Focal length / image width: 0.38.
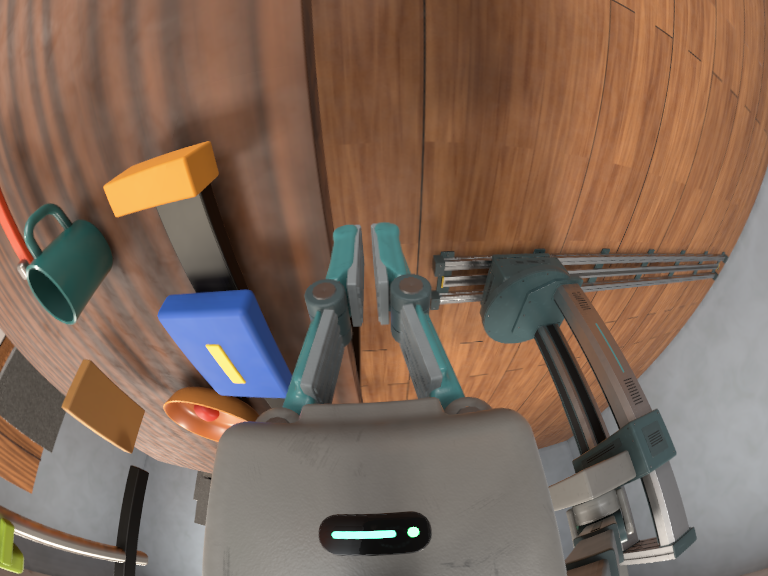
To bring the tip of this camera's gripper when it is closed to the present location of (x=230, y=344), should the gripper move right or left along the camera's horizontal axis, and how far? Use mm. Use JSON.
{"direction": "left", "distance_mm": 114}

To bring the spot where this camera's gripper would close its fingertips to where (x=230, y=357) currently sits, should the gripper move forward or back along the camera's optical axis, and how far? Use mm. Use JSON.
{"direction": "forward", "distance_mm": 83}

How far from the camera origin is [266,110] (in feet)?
0.51

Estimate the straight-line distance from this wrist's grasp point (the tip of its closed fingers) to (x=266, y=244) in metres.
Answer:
0.13

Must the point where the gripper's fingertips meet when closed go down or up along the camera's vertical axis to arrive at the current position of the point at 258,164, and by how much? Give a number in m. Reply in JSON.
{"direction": "up", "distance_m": 0.075}

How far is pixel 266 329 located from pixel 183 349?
83mm

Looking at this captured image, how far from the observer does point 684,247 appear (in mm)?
1219

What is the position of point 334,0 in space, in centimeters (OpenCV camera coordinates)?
(-14.2, -82.3, 53.9)

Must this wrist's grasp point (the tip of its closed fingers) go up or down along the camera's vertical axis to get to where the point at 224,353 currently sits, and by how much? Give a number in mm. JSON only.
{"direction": "down", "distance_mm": 66}

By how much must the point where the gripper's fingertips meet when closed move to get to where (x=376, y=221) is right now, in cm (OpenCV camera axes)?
(-2.0, -23.5, 93.3)

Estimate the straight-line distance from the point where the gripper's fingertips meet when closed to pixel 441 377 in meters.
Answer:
0.07

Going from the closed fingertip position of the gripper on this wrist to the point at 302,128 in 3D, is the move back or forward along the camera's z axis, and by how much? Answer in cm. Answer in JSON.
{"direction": "forward", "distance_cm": 3.3}

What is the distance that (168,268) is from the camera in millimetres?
233

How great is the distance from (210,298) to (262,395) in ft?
0.40

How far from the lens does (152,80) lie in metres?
0.12

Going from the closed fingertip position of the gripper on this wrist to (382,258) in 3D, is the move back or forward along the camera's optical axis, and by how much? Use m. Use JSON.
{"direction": "back", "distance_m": 0.020}

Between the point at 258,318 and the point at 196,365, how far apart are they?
93 millimetres

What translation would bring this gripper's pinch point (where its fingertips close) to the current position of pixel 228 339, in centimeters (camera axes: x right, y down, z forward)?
(-11.3, 5.2, 6.6)

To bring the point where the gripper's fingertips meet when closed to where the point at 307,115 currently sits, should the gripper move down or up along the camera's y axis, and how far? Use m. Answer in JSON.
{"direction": "up", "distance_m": 0.100}

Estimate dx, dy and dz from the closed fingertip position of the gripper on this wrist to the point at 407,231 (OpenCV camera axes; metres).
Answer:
(0.098, -0.204, 0.970)
